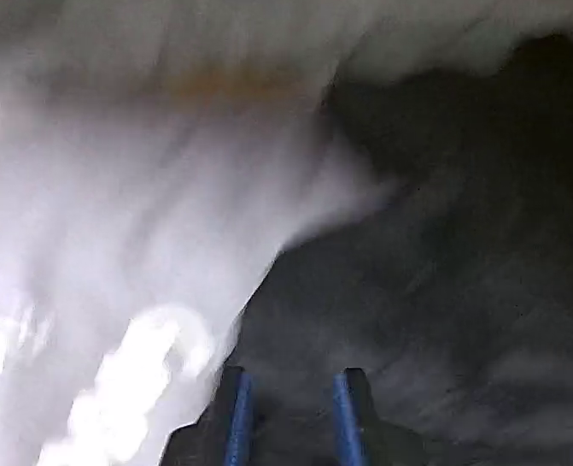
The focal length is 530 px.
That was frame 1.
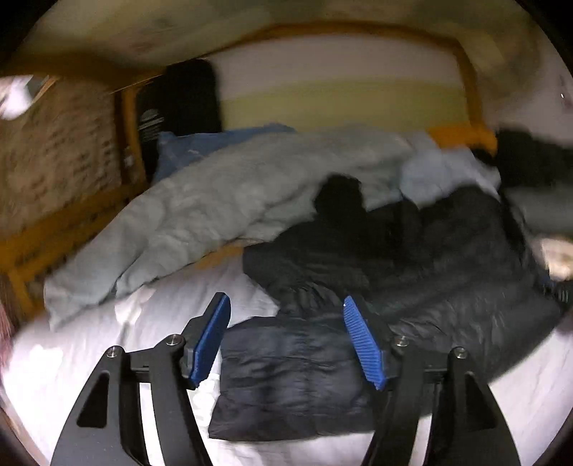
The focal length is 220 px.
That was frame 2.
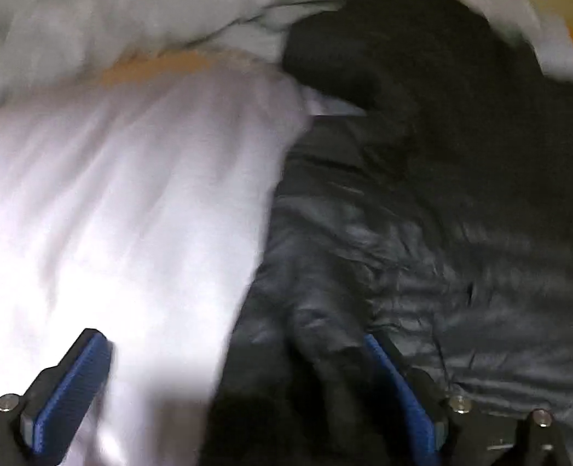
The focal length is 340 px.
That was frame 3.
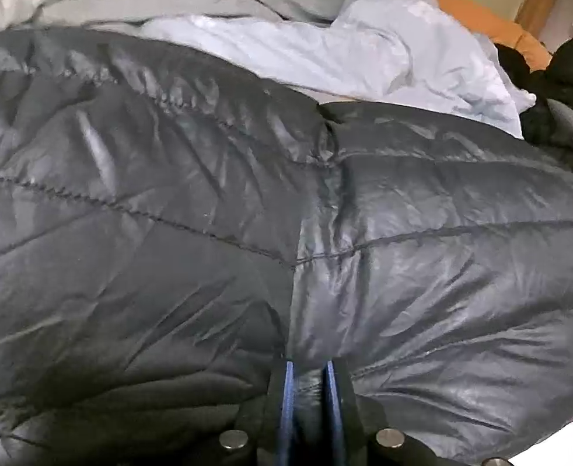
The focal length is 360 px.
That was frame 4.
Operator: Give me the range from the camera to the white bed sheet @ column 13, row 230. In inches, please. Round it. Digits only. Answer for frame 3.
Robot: 5
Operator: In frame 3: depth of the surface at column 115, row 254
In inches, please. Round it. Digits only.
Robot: 5
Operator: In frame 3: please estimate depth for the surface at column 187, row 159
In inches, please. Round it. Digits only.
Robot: 7
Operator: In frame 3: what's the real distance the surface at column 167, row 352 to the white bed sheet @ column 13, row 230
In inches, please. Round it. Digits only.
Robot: 4
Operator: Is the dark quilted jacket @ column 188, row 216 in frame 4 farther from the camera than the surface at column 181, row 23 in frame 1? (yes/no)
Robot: no
